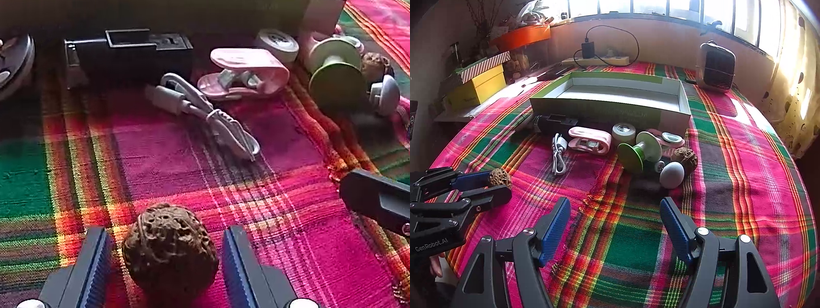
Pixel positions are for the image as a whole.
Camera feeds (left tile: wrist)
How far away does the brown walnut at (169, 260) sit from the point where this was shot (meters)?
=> That's 0.105 meters.
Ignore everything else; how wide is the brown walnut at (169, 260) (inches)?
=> About 1.1 inches.
